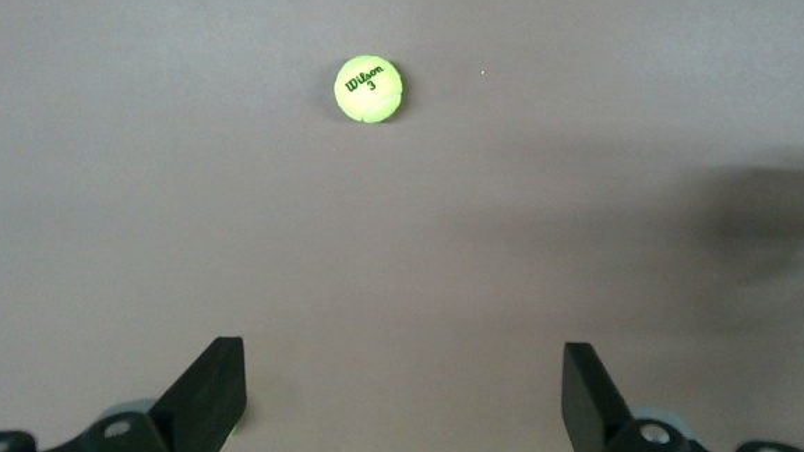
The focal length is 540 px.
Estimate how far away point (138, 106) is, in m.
0.591
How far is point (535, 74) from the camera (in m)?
0.592
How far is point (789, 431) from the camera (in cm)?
65.9
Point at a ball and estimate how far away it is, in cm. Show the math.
Location: (367, 84)
Endpoints: (334, 89), (401, 89)
Span in the image = 401 − 334 = 67 px
Real span ≈ 6.7 cm
Depth = focal length × real span ÷ span in the image = 540 × 6.7 ÷ 67 = 54.0 cm
